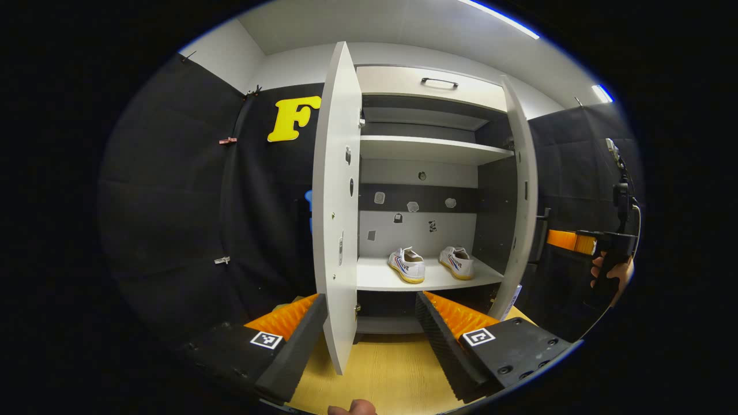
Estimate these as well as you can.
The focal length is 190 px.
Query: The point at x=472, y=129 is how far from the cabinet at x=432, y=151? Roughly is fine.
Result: Approximately 31cm.
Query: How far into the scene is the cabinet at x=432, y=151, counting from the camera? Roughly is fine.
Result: Estimated at 54cm.
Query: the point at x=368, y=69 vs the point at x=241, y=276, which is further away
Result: I think the point at x=241, y=276.
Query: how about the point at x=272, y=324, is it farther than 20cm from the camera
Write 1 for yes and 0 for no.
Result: 0
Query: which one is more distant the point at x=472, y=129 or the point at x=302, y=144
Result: The point at x=302, y=144 is the farther one.
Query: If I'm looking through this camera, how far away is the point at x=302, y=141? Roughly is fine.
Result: Somewhere near 85cm.
